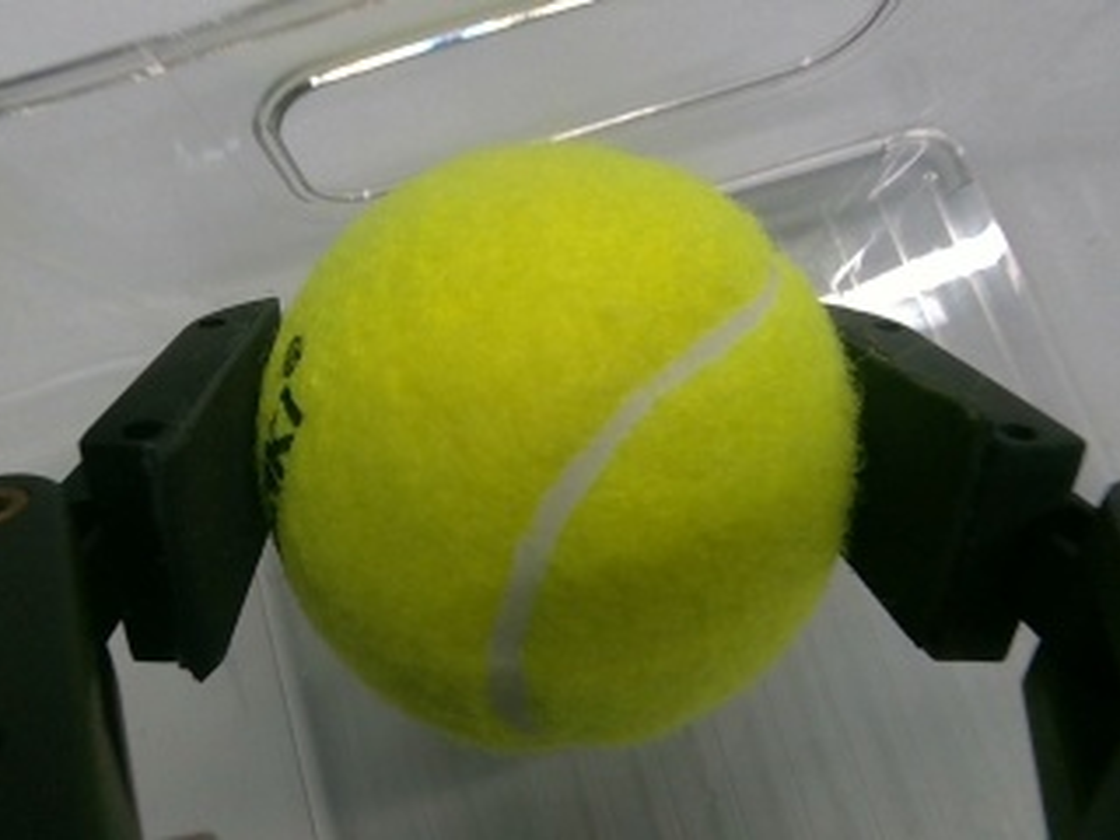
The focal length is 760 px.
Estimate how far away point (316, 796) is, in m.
0.13
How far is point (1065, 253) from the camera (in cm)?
13.9
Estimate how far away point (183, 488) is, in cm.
7.5
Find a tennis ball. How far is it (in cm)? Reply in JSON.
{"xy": [558, 404], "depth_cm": 5.5}
